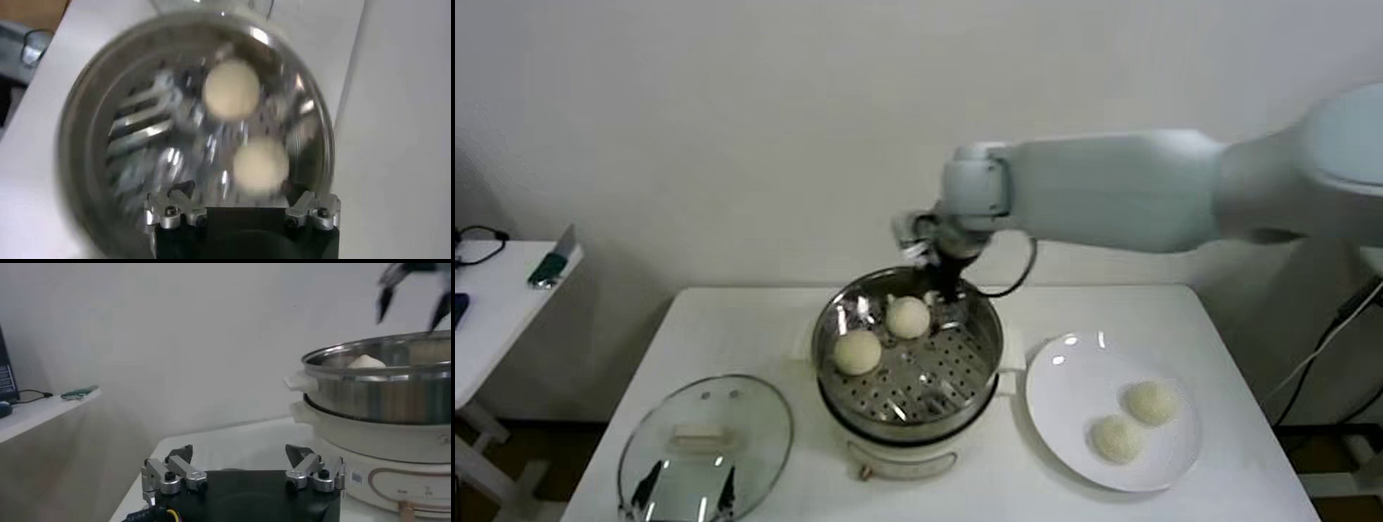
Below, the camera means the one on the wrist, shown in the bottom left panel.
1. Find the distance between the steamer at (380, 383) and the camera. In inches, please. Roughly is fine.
About 11 in
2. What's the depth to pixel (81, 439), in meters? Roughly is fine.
About 0.77 m
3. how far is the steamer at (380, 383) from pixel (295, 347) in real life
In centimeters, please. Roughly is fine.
About 42 cm
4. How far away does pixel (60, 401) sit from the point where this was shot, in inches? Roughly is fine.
About 20 in
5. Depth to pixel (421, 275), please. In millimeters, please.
About 608 mm
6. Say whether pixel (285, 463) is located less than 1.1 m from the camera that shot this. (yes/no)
Yes
